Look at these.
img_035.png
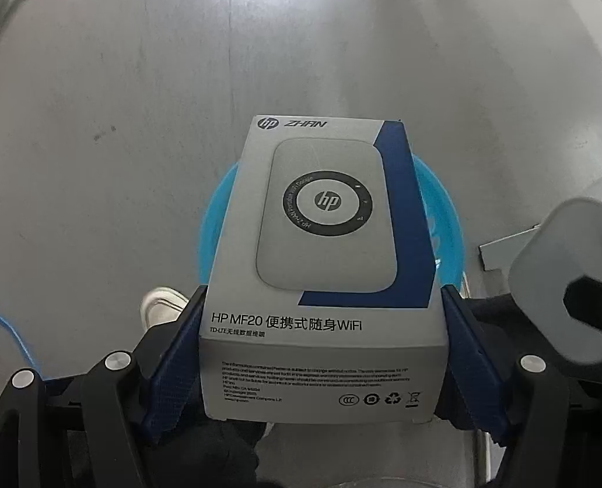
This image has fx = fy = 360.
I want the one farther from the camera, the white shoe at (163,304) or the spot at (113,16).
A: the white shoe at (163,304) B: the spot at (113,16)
B

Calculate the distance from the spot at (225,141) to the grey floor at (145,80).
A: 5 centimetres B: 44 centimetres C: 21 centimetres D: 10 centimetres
C

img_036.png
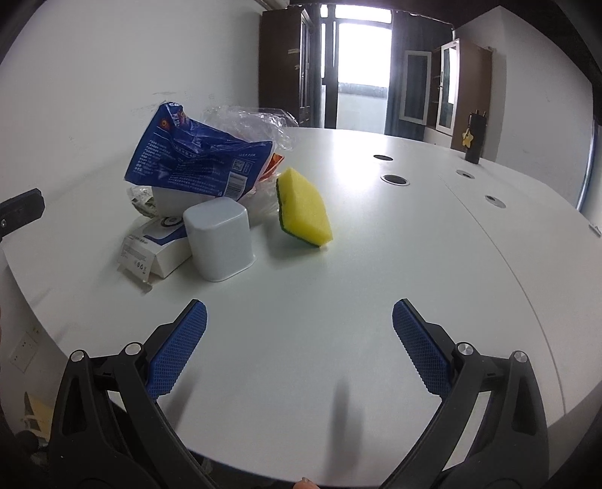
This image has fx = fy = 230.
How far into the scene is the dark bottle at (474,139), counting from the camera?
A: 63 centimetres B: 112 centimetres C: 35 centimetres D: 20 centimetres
A

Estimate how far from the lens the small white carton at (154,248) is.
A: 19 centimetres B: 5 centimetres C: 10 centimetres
A

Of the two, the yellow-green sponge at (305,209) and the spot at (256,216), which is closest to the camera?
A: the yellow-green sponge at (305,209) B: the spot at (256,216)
A

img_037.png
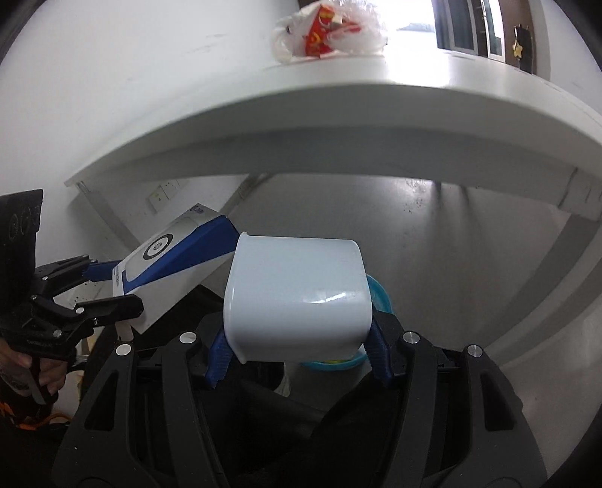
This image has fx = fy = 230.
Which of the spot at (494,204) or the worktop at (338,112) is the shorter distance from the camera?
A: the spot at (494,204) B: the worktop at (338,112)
B

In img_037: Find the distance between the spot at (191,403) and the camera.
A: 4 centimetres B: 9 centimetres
A

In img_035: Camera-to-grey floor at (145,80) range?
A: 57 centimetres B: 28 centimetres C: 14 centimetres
A

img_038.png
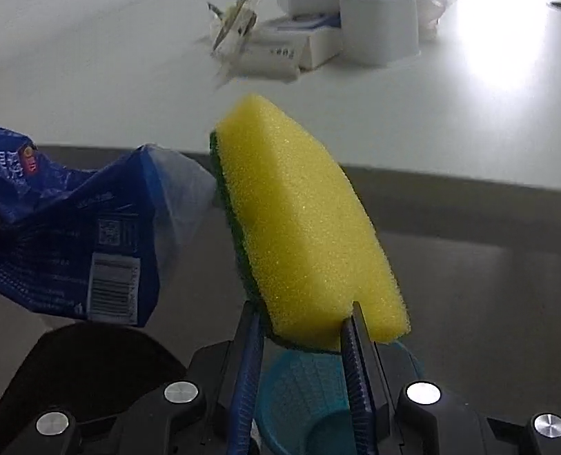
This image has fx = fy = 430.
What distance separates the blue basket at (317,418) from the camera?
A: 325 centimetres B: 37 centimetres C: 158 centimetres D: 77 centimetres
D

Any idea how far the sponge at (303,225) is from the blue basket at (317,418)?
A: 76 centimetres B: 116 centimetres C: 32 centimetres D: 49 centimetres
A

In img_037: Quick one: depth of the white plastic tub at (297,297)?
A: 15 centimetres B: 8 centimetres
B

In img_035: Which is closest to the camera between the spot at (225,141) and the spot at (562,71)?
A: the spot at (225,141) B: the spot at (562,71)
A

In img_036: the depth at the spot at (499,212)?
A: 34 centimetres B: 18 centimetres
A

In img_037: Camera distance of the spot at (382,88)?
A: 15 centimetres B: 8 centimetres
B

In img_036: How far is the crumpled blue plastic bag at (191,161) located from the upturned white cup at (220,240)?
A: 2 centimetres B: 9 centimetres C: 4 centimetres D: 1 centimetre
B

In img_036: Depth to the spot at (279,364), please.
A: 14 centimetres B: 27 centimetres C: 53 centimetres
A

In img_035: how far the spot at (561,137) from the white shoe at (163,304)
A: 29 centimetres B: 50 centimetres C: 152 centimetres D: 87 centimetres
D

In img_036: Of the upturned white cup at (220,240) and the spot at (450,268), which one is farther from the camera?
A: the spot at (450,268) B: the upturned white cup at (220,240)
A

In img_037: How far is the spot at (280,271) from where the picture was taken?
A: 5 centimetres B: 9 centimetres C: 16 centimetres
B

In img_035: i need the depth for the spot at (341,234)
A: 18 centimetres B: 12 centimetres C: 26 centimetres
B

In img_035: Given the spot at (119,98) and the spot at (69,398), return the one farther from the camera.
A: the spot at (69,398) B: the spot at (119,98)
B

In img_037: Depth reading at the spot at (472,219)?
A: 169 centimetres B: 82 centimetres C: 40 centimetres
B

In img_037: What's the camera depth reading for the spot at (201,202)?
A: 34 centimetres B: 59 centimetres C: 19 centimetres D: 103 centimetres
D

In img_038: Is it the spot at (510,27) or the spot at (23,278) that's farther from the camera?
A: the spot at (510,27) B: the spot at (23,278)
A

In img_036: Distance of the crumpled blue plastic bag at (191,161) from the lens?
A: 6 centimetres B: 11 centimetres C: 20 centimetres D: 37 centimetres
C

